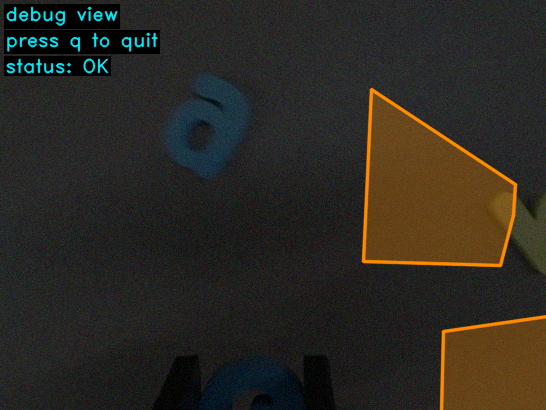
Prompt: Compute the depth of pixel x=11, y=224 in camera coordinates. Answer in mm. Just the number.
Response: 195

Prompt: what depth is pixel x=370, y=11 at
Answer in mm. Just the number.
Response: 180

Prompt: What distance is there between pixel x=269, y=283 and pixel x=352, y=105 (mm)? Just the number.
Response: 70

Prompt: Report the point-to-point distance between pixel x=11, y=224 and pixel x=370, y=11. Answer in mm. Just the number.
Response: 151

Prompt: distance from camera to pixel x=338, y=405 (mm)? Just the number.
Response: 192

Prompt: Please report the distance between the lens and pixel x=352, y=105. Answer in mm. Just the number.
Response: 183

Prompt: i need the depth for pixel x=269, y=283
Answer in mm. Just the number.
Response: 190

